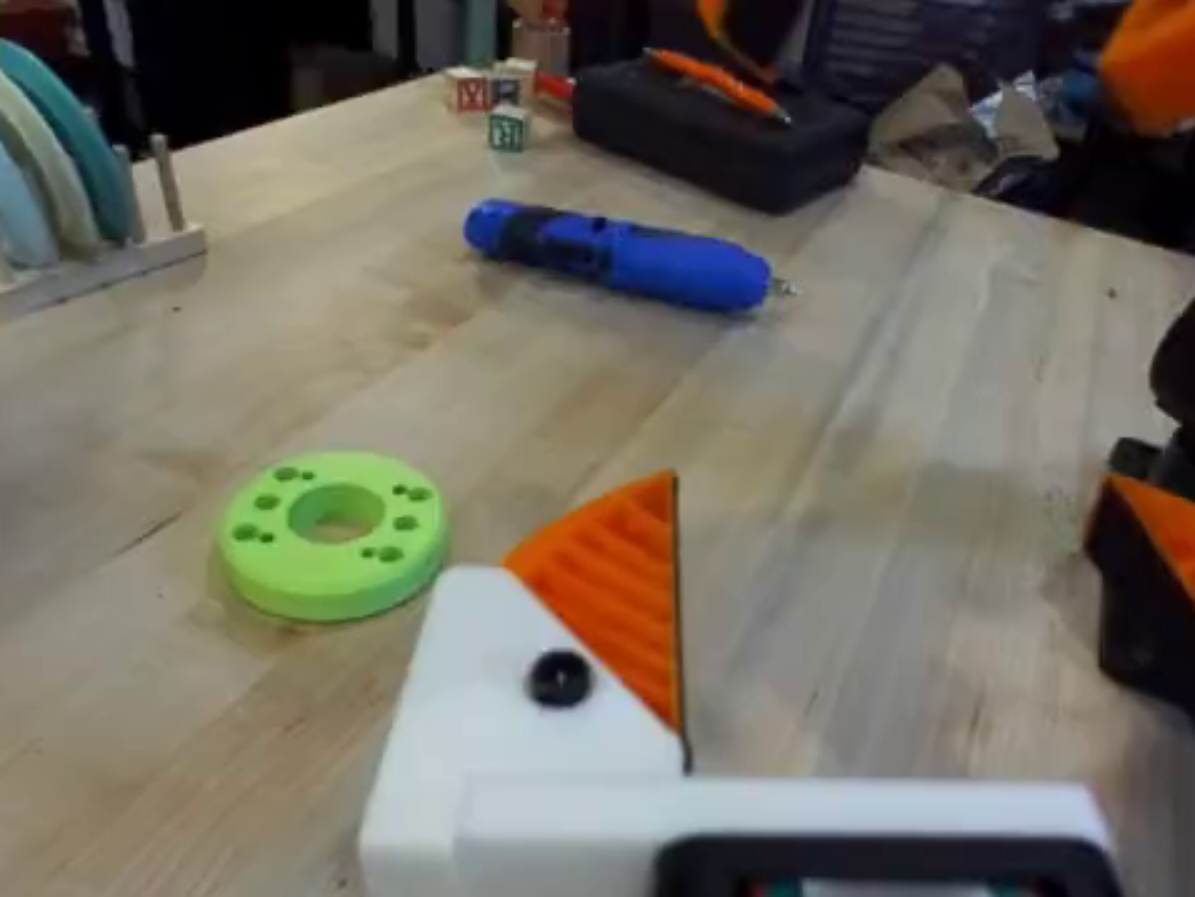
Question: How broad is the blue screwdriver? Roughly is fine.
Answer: around 5 cm

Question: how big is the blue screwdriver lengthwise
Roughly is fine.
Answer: around 21 cm

